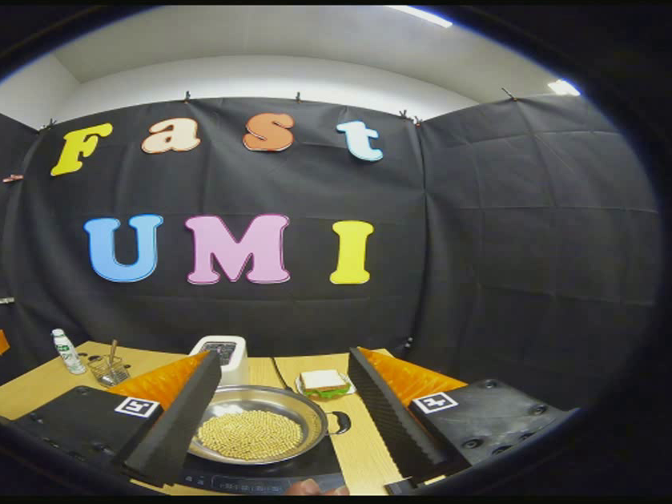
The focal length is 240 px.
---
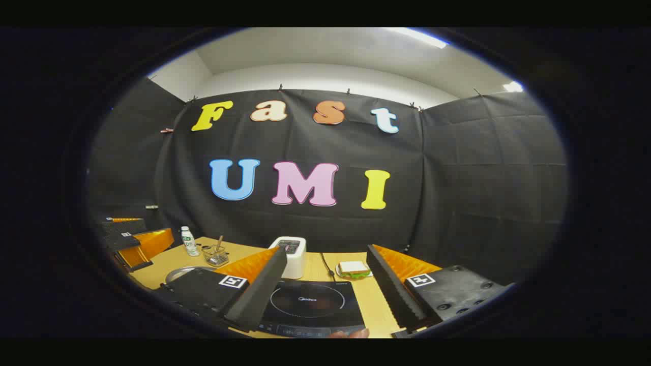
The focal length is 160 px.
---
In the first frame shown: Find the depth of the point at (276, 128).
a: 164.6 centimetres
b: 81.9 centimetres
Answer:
b: 81.9 centimetres
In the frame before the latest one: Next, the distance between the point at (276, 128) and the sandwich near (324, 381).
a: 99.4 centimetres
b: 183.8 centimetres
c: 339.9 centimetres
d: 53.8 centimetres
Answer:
a: 99.4 centimetres
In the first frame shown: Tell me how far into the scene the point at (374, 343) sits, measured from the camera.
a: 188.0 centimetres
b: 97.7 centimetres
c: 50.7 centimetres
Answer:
b: 97.7 centimetres
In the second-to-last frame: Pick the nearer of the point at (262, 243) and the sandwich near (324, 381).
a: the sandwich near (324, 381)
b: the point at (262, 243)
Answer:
a: the sandwich near (324, 381)
